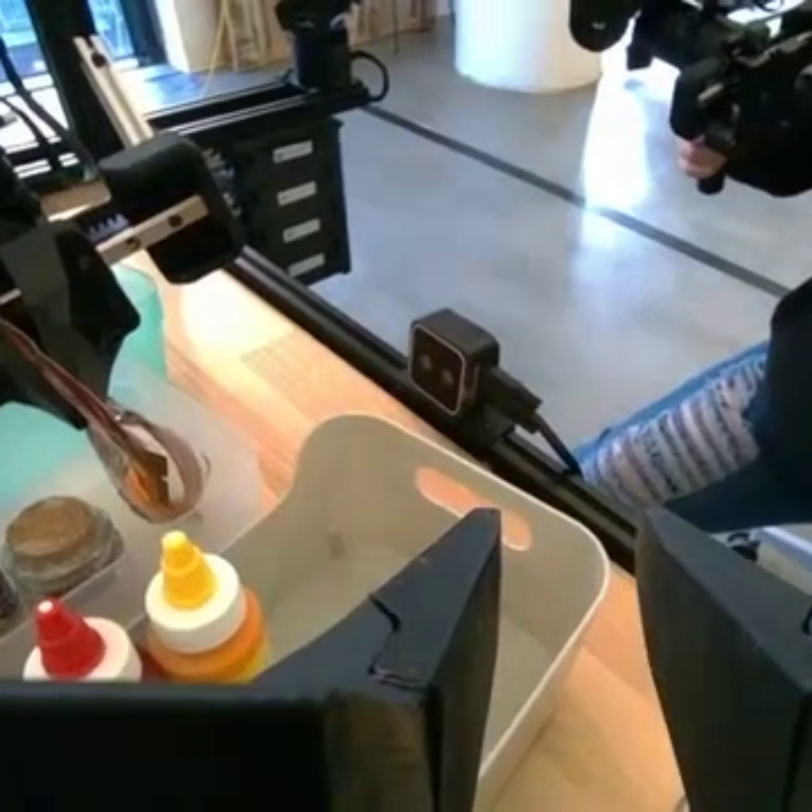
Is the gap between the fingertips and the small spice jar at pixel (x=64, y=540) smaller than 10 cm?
nope
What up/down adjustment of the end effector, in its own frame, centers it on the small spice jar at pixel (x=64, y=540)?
down by 8.6 cm
